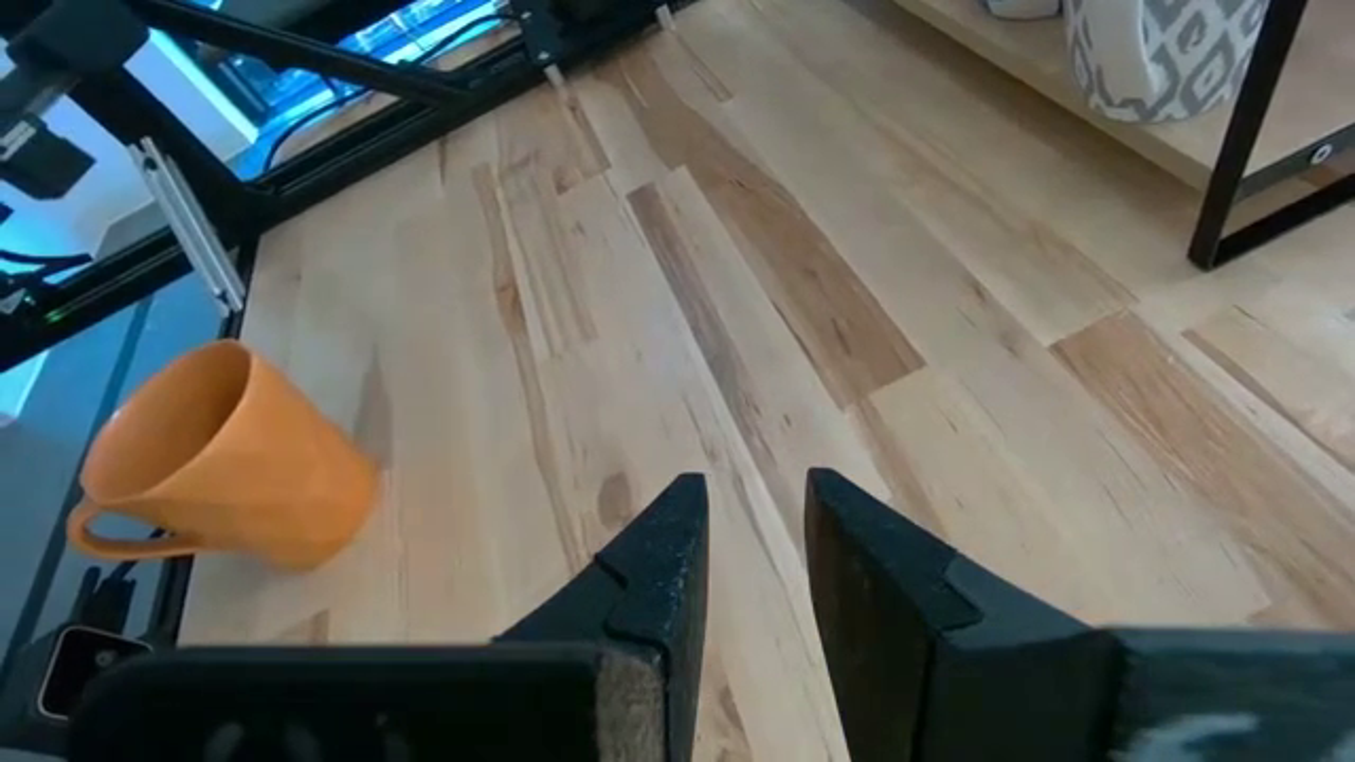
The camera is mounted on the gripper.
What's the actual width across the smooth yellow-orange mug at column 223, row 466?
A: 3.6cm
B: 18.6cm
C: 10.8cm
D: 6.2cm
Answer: C
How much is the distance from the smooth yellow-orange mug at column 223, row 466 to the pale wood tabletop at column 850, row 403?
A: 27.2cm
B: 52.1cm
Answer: A
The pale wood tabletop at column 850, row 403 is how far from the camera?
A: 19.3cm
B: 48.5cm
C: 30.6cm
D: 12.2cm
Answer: C
